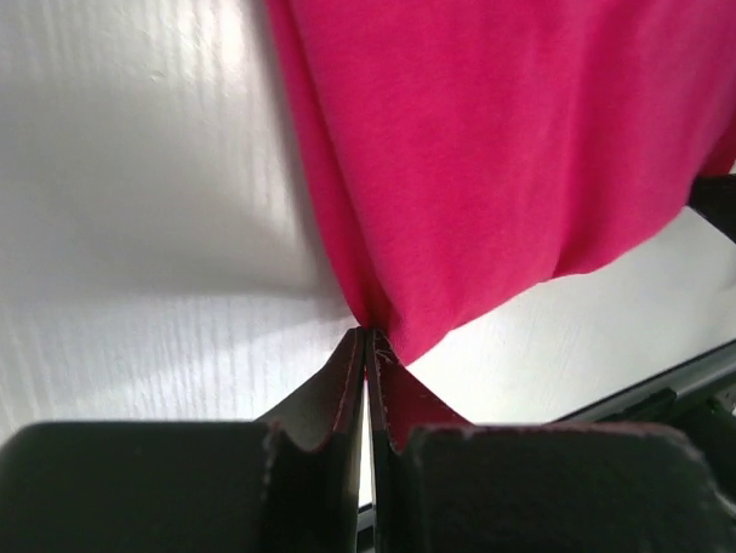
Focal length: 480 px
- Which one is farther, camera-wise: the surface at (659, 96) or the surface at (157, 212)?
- The surface at (659, 96).
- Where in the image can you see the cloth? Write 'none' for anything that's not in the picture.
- (488, 155)
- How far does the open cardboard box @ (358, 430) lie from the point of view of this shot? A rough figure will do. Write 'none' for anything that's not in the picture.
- none
